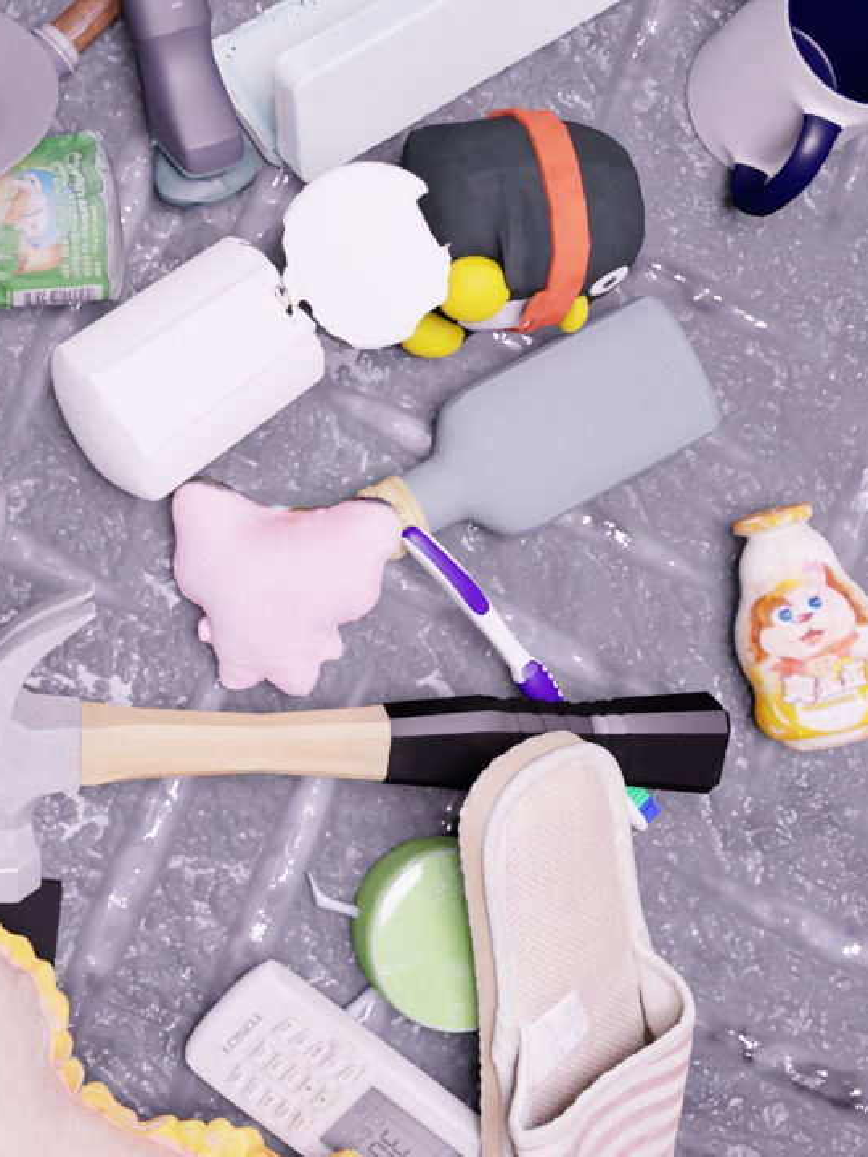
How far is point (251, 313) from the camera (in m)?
0.568
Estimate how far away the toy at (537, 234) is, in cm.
64.3
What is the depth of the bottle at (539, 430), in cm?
66.2
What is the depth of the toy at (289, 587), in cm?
63.7
